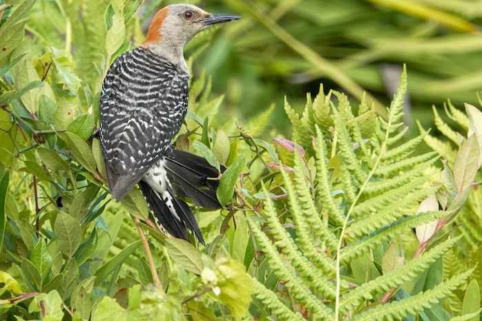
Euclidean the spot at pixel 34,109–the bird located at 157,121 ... 265mm
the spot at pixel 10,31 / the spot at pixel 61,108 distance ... 87mm
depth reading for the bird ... 1298mm
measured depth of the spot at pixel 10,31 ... 999mm
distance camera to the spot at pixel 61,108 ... 1048mm
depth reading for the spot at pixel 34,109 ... 1059mm
